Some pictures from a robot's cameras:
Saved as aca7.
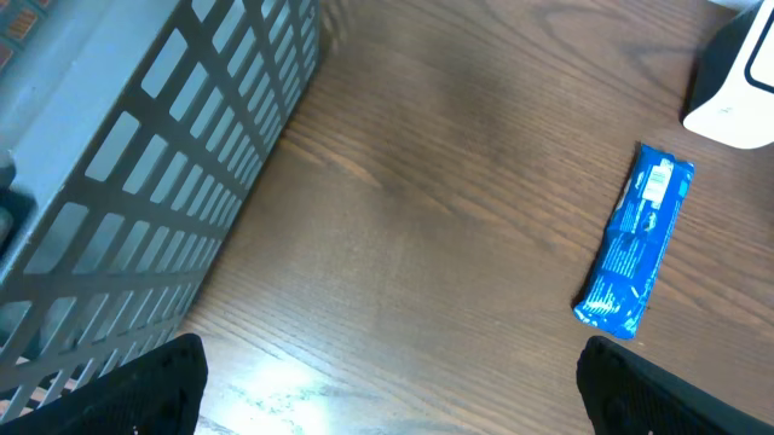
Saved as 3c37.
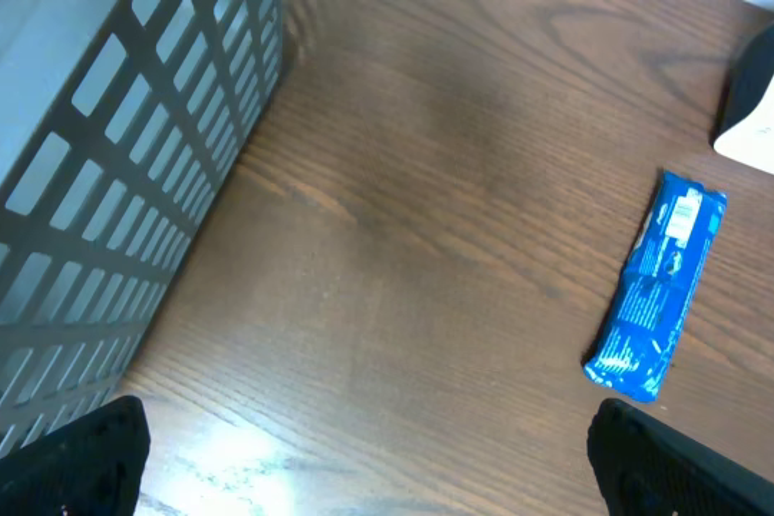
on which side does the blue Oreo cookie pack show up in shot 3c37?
Right.

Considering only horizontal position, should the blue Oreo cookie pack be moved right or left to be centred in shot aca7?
Left.

